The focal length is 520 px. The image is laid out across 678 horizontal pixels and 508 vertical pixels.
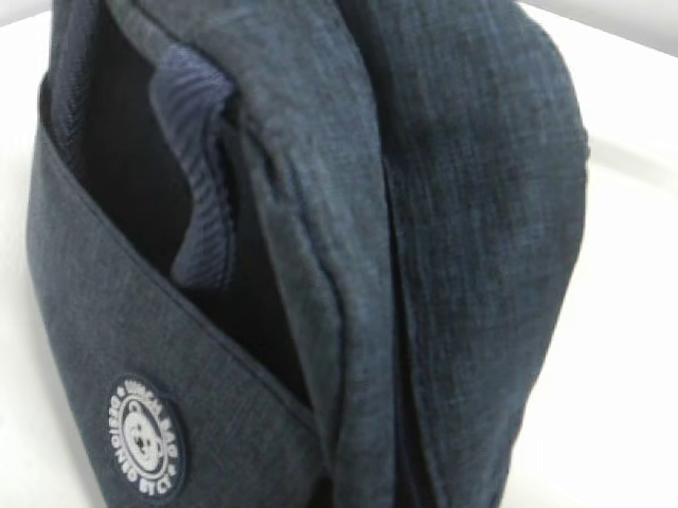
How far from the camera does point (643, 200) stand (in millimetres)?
357

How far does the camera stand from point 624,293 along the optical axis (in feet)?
0.995

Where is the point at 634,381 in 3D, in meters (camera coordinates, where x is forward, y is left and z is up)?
(0.269, -0.151, -0.074)

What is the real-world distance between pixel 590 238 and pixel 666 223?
0.064m

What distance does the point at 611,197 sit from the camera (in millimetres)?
353

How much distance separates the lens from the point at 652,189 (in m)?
0.365

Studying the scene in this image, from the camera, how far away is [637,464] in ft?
0.790

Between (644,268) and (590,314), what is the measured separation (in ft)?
0.195

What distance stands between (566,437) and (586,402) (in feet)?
0.078

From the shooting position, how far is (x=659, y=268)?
0.321m

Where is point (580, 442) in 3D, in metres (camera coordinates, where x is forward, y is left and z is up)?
(0.243, -0.111, -0.095)

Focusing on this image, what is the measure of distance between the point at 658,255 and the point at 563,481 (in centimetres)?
17.0

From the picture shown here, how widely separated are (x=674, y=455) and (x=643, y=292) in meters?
0.095

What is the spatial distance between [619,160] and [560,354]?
0.181m

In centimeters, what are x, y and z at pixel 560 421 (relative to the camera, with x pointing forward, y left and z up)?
(24.8, -10.5, -8.7)

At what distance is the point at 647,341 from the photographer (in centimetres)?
28.6

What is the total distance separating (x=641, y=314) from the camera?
0.297m

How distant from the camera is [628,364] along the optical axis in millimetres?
275
